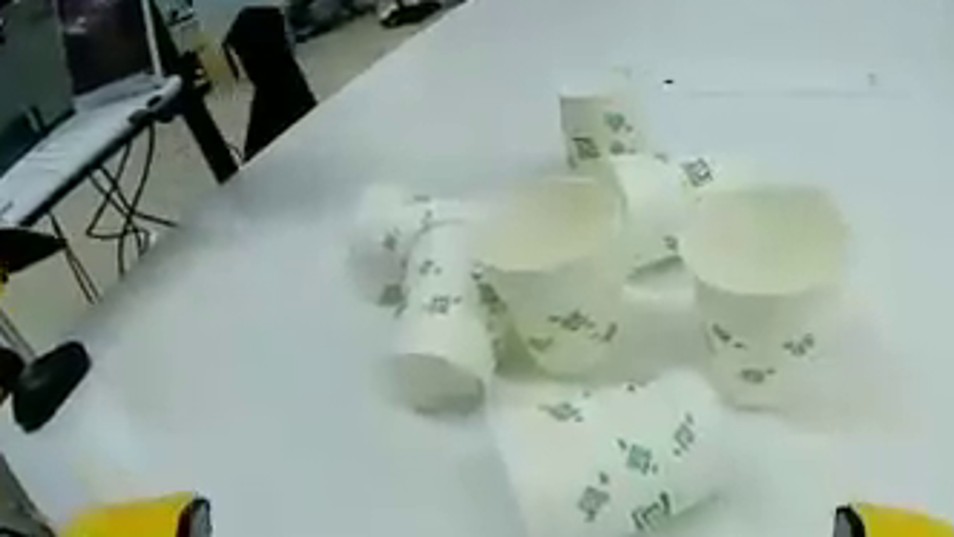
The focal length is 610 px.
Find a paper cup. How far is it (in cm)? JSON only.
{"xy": [550, 242], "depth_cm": 26.6}
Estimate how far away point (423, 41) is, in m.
0.988
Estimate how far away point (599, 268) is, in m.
0.259
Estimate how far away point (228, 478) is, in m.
0.302
